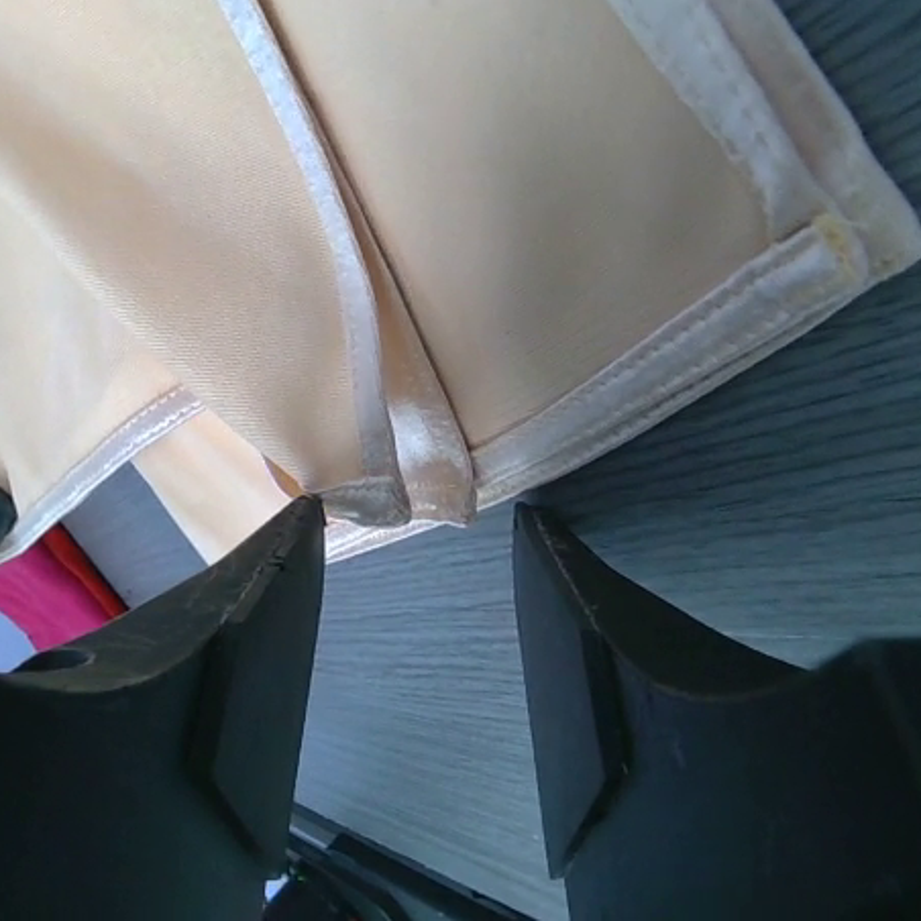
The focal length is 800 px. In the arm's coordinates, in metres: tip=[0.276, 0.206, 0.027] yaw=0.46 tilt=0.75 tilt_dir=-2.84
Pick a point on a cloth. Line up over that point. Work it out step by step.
Cloth: pixel (380, 229)
Going straight down, the gripper lands at: (434, 512)
Offset right in the image ≈ -0.019 m
Offset up in the image ≈ 0.050 m
Image right, in the arm's axes = (cos(yaw), sin(yaw)) = (cos(0.46), sin(0.46)) = (0.896, 0.444)
Image up, in the arm's axes = (-sin(yaw), cos(yaw)) = (-0.444, 0.896)
Move = offset right × image right + offset up × image up = -0.019 × (0.896, 0.444) + 0.050 × (-0.444, 0.896) = (-0.039, 0.036) m
Goal = tip + move = (0.276, 0.206) + (-0.039, 0.036) = (0.237, 0.242) m
Distance to move = √((-0.039)² + 0.036²) = 0.053 m
Lined up already (within 0.02 m)? 0.053 ≥ 0.02, so no
